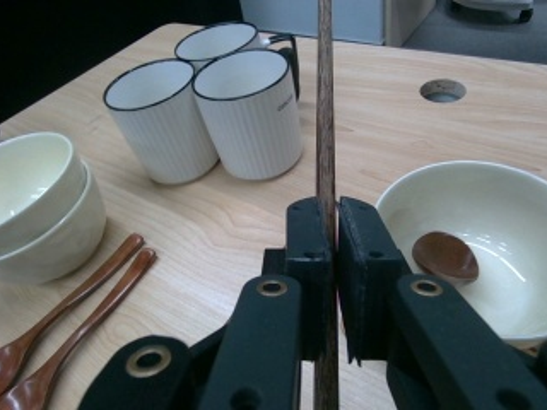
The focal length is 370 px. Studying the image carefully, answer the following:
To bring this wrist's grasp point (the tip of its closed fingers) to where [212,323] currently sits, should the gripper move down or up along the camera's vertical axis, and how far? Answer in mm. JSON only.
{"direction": "down", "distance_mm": 80}

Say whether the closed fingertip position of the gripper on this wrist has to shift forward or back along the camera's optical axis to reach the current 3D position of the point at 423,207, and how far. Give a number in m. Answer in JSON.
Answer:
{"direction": "forward", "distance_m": 0.139}

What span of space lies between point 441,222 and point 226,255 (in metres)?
0.171

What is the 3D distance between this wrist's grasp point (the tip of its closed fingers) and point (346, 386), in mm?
157

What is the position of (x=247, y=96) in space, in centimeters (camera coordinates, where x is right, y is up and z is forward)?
(-2.0, 8.5, 29.3)

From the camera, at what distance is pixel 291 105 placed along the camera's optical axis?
32.6 cm

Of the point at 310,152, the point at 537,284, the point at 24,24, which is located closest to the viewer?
the point at 537,284

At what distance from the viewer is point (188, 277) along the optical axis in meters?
0.306

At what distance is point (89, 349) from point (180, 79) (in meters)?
0.254

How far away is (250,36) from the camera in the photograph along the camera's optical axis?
1.303 feet

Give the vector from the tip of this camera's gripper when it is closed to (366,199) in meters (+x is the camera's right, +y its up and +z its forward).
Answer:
(0.067, 0.012, 0.211)

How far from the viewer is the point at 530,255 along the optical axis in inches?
8.93

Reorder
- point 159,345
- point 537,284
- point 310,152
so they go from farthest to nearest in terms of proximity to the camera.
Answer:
point 310,152 → point 537,284 → point 159,345

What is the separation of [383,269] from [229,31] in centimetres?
40.0

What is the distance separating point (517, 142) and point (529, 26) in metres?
1.705

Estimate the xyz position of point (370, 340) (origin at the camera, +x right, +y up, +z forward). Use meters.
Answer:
(0.021, -0.029, 0.078)

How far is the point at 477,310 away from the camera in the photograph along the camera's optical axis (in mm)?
236

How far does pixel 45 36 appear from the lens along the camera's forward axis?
50.79 inches

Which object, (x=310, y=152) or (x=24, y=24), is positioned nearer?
(x=310, y=152)

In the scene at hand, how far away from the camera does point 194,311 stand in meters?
0.283

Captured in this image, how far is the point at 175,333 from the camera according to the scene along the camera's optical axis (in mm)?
274

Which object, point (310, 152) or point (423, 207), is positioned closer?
point (423, 207)

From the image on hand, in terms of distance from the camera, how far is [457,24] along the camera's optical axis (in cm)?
170.4

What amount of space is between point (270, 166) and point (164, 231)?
0.114m

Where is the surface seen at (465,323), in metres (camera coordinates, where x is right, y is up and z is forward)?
(0.032, -0.019, 0.059)

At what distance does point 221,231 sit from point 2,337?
0.617 feet

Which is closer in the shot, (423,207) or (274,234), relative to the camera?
(423,207)
